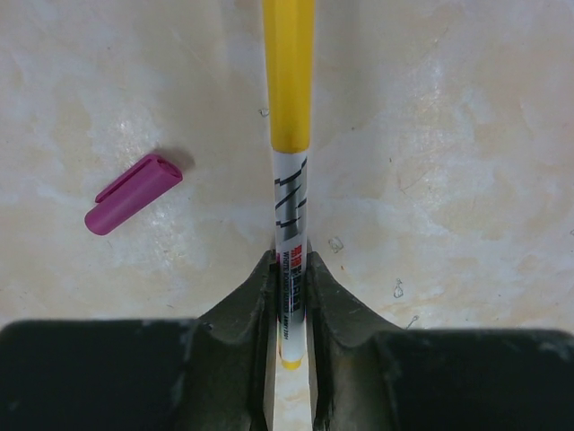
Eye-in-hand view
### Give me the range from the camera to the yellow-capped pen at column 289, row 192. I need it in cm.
10.1

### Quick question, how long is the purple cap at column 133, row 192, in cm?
4.2

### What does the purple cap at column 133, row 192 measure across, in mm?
14

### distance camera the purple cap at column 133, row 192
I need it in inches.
5.1

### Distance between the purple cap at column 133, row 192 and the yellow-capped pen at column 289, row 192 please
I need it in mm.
64

